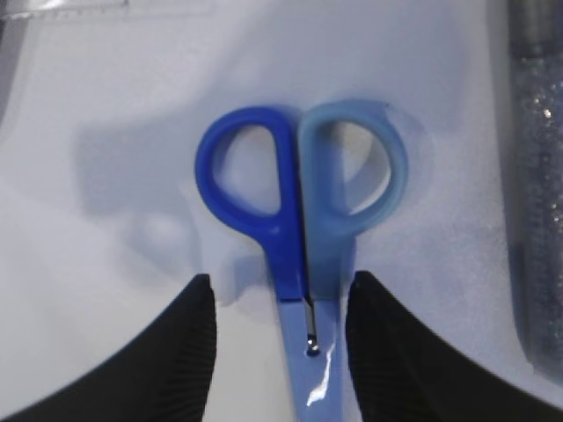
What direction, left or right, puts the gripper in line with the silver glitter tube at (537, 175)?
right
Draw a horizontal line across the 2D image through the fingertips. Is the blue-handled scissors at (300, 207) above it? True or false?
true
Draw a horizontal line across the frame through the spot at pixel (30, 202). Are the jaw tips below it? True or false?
true
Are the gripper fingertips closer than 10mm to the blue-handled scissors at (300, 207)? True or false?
false
